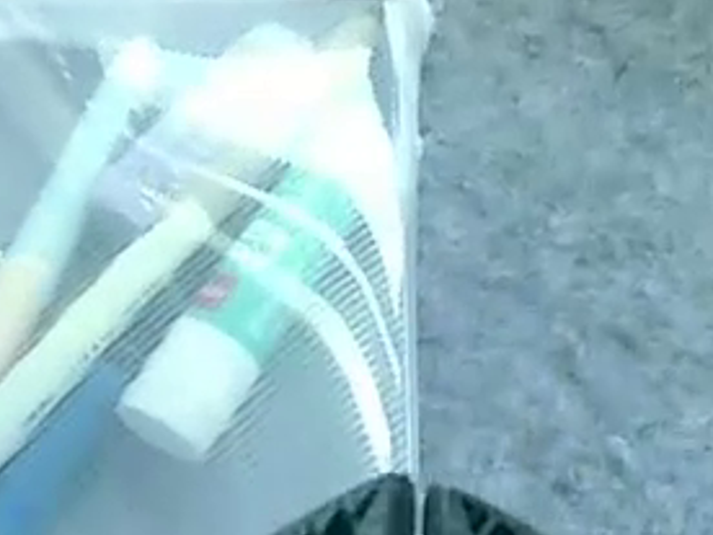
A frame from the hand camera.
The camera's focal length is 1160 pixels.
**How far is the spot at 582,109 beyond the spot at 94,414 as seen from the camera? Report lengths in metres.**
0.040

**How far is the spot at 629,81 beyond the spot at 471,363 as seen from the camera? Report lengths in metres.**
0.038

**Tell me the distance between the camera and the spot at 414,24. Report lengths in metres.**
0.288

**Quick one: depth of the spot at 463,133? Report lengths in metres.**
0.278

**Say the depth of the spot at 197,91. Report lengths in metres.**
0.276

**What is the true 3D distance from the spot at 414,24 to the spot at 582,109? Report lengths in metres.**
0.046

